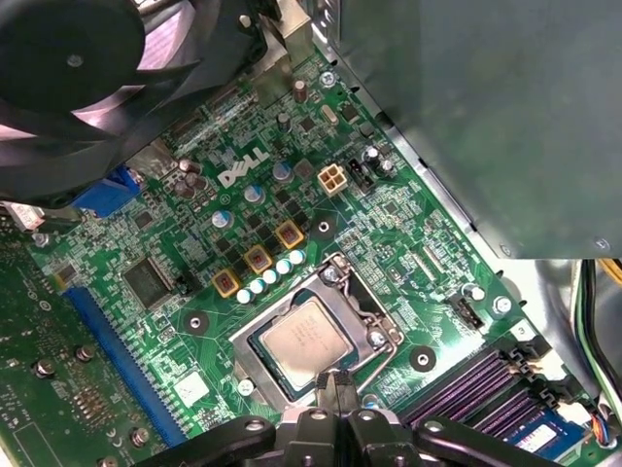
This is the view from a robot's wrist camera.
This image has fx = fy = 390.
Quick one: depth of the grey case wall at (466, 117)?
Options: 23.5 cm | 12.8 cm

12.8 cm

Quick one: depth of the case fan at (68, 68)?
Options: 4.8 cm | 8.9 cm | 16.6 cm

8.9 cm

Quick one: depth of the green motherboard at (389, 244)?
Options: 26.4 cm | 17.9 cm | 38.9 cm | 12.2 cm

17.9 cm

Quick one: depth of the cpu at (309, 336)?
Options: 17.2 cm | 7.9 cm | 3.7 cm | 37.3 cm

17.2 cm

Quick one: depth of point (232, 190)?
Options: 33.7 cm | 112.1 cm | 18.5 cm | 61.5 cm

18.5 cm

Quick one: depth of point (331, 348)?
Options: 9.8 cm | 3.2 cm | 17.1 cm | 5.6 cm

17.1 cm

